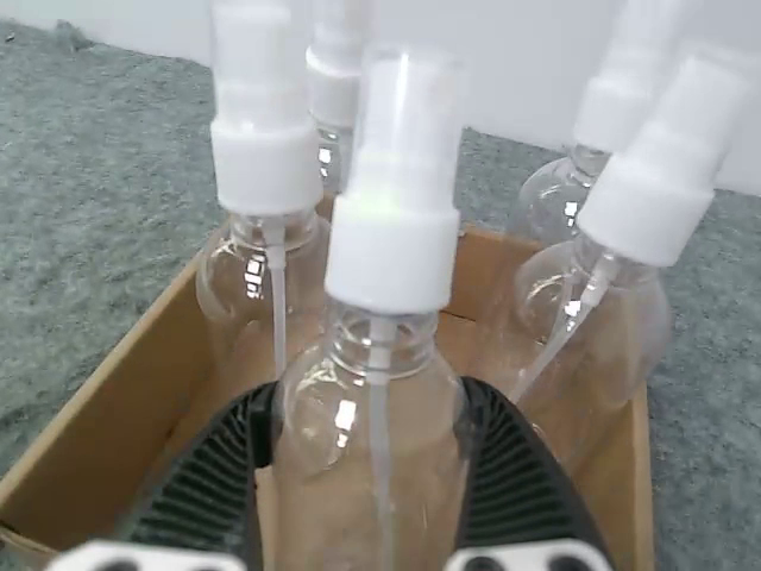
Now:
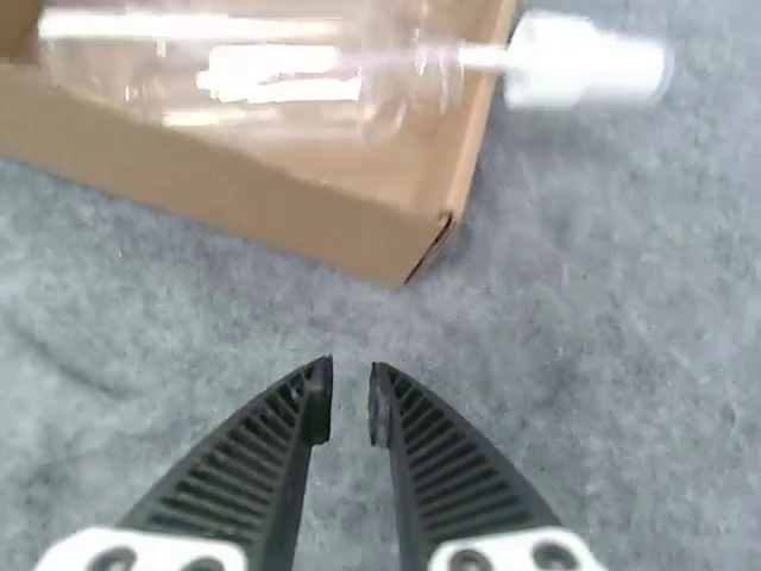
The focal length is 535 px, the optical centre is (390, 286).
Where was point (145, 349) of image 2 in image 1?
out of view
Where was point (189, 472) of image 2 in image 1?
on the gripper
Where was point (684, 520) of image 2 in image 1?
out of view
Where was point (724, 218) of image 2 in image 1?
out of view
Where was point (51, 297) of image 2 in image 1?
out of view
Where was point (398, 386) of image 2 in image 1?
on the gripper
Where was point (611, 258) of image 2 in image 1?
out of view
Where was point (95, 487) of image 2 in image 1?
out of view
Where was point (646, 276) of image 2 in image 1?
out of view
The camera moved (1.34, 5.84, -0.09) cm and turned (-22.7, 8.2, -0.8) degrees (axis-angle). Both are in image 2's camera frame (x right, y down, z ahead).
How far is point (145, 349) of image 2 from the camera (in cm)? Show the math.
Same point in image 1: out of view, so can't triangulate
Depth ~ 16.1 cm
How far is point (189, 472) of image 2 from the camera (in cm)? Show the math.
Same point in image 1: it moves with the camera, so can't triangulate
Depth ~ 9.2 cm
